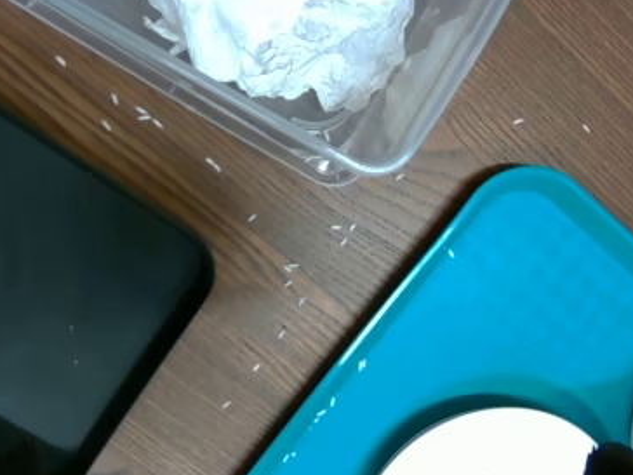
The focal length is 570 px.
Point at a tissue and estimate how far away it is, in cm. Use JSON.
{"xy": [286, 18], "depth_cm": 29.6}
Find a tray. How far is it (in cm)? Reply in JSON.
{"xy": [541, 315], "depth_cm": 36.8}
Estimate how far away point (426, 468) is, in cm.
35.7
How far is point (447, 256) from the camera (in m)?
0.35
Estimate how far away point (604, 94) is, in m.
0.36
